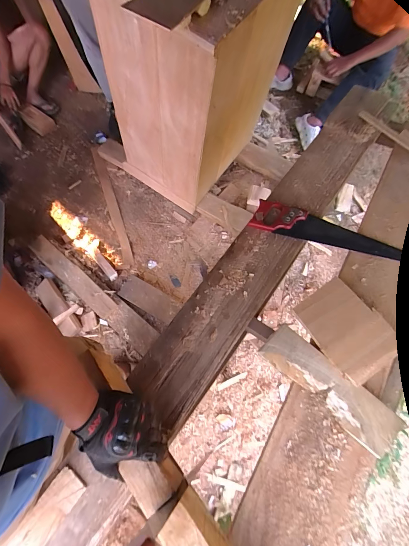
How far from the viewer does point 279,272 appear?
0.707m

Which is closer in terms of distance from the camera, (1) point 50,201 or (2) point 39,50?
(1) point 50,201

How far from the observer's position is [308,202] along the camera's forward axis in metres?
0.770

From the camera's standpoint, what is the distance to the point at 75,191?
5.319ft

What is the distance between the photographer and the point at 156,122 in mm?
1069

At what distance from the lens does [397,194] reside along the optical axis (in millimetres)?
758

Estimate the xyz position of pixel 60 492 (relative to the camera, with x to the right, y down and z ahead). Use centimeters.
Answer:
(-28.1, 42.8, 53.5)

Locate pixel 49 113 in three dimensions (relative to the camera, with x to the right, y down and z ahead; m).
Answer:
(-1.018, -1.046, 1.802)

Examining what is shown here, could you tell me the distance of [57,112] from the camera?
1.831 m

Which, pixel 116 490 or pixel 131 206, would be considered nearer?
pixel 116 490

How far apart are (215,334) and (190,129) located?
75.0 centimetres

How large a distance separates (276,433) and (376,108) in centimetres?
98.6

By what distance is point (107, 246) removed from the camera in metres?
1.484

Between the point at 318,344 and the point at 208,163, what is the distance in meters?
0.839

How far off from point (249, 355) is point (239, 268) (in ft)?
2.258

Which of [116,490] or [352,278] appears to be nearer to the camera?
[116,490]

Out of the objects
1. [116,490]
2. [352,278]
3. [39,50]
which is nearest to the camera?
[116,490]

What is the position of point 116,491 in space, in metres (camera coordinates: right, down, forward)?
(-0.173, 0.428, 0.540)

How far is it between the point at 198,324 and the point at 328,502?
0.422m

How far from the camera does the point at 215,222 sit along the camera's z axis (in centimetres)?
147.3

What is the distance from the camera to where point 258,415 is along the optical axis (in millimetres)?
1295

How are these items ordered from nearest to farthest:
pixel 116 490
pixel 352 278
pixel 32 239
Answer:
pixel 116 490 < pixel 352 278 < pixel 32 239

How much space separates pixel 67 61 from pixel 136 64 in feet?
4.349
